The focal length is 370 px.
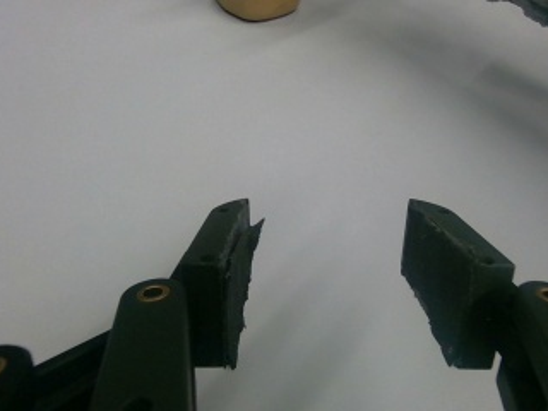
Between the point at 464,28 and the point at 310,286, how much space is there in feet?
1.193

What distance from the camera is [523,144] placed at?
286mm

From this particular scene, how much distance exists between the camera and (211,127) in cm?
24.7

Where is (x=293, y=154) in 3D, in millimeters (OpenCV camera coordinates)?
(13, -33, 243)

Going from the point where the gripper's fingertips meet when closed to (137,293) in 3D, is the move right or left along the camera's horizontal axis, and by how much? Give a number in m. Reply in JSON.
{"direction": "left", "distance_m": 0.042}

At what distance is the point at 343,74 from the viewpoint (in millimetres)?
305

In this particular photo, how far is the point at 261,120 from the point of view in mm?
258

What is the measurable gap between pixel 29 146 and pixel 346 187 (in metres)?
0.186

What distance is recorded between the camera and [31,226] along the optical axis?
18.9 centimetres

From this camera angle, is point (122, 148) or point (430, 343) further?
point (122, 148)

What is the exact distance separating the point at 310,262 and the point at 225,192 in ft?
0.211

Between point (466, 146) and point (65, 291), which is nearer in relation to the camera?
point (65, 291)

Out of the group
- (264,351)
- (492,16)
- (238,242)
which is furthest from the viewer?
(492,16)

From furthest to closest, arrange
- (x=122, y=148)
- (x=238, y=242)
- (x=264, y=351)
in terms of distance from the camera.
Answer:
(x=122, y=148) > (x=264, y=351) > (x=238, y=242)

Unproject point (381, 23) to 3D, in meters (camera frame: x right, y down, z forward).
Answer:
(0.108, -0.184, 0.368)

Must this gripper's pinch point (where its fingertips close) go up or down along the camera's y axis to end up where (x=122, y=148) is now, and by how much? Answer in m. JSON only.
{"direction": "up", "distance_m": 0.042}

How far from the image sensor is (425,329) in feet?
0.602

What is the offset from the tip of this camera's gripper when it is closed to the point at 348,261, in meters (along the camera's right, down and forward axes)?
(0.024, 0.023, 0.089)

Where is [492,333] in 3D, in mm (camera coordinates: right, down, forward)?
(44, 26, 72)

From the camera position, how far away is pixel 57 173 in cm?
21.0

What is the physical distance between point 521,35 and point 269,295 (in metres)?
0.431

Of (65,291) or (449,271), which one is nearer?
(449,271)

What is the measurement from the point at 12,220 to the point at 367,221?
0.612ft

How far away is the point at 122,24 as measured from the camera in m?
0.303

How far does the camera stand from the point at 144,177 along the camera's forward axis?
217 mm

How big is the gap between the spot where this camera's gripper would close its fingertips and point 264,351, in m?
0.083

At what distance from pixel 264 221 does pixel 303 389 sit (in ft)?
0.288
